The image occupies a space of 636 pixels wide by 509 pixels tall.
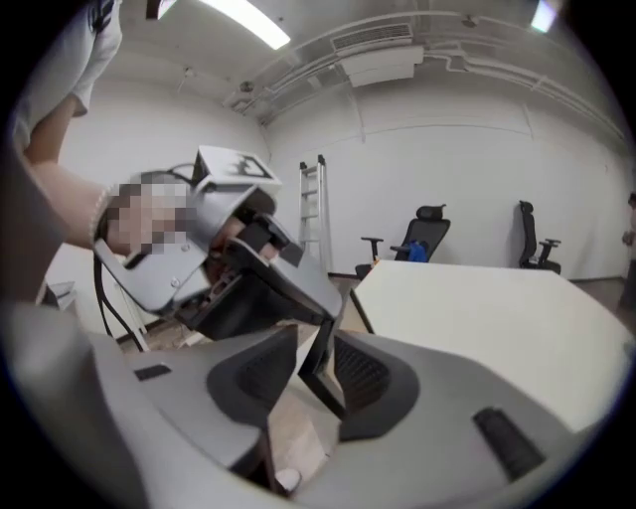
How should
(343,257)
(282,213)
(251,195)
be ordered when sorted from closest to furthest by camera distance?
(251,195), (343,257), (282,213)

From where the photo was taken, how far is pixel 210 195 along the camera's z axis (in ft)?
0.344

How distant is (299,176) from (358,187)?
3.323ft

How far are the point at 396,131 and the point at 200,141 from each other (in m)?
2.671

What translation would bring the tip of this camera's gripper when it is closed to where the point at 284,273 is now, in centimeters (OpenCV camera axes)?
(-1.8, -3.6, 1.1)

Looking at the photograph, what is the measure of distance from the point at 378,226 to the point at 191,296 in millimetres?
2120

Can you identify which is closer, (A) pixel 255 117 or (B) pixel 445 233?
(B) pixel 445 233

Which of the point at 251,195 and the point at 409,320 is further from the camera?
the point at 409,320

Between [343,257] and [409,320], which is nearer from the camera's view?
[409,320]

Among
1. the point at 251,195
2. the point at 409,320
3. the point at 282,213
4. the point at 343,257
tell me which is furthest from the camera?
the point at 282,213

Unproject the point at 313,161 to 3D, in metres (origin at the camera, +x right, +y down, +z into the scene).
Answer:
(-0.039, -1.446, 2.164)

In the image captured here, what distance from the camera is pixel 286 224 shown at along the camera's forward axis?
2.677 m

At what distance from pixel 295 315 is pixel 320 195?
205.9cm

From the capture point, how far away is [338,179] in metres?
2.055

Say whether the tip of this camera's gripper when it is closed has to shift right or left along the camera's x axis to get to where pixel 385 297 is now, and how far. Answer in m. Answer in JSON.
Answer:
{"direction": "right", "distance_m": 0.177}

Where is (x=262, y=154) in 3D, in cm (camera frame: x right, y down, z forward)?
(-99.8, -184.6, 244.0)

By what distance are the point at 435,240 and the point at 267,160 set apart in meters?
2.956

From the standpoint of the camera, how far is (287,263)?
12.1 centimetres

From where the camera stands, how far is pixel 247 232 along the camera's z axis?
0.123 m

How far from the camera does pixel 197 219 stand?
10.3 centimetres

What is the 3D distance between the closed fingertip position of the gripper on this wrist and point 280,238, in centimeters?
7.4

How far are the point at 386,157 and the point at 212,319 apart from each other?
2.277m

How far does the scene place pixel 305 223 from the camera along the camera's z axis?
92.38 inches

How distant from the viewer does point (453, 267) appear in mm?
432

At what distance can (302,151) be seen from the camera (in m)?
2.205

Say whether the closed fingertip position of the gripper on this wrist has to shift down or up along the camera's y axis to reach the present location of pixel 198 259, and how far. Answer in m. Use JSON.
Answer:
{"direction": "up", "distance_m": 0.047}

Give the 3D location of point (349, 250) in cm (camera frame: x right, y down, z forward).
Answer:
(50.2, -4.0, 222.6)
